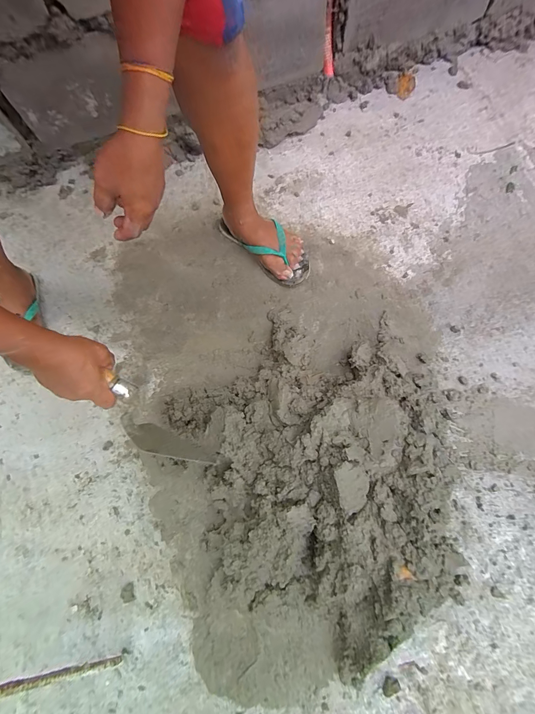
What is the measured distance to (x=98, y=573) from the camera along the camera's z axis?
0.582 m

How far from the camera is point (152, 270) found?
76.7cm

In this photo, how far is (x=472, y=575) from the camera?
53.1 centimetres

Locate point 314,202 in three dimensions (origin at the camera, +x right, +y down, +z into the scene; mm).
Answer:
(118, -389, 789)

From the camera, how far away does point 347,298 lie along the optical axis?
2.268ft

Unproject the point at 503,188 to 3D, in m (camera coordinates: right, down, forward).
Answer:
(0.575, -0.411, 0.762)

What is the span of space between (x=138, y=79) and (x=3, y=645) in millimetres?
908

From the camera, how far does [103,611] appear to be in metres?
0.561

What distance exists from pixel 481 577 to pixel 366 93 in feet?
3.909

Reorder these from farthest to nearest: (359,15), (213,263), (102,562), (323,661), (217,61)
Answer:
1. (359,15)
2. (213,263)
3. (102,562)
4. (323,661)
5. (217,61)

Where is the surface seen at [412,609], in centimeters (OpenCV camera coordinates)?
(20.5, 35.7, 44.3)

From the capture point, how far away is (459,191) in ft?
2.509

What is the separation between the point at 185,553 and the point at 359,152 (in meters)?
1.014

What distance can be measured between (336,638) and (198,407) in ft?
1.465

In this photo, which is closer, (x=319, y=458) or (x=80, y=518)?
(x=319, y=458)

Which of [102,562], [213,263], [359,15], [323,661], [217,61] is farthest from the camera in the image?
[359,15]

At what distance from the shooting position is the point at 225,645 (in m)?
0.531

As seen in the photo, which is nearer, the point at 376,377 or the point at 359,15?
the point at 376,377

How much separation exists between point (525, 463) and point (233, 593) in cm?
56.4

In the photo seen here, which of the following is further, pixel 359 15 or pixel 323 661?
pixel 359 15

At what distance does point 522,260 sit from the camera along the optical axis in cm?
69.5

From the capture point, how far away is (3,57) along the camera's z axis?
696mm

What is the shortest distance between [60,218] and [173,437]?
2.395ft
